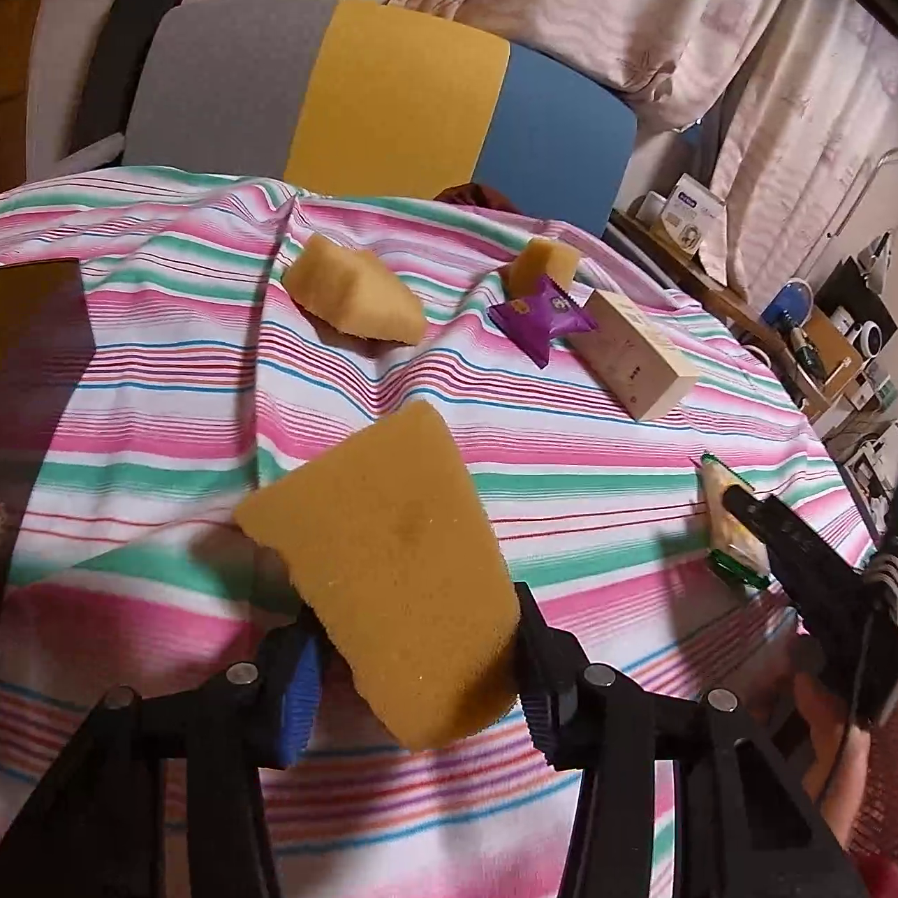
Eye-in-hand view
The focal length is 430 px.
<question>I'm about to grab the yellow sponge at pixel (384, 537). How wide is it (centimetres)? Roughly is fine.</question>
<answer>4 centimetres.</answer>
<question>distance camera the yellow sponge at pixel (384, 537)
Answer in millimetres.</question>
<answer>95 millimetres.</answer>
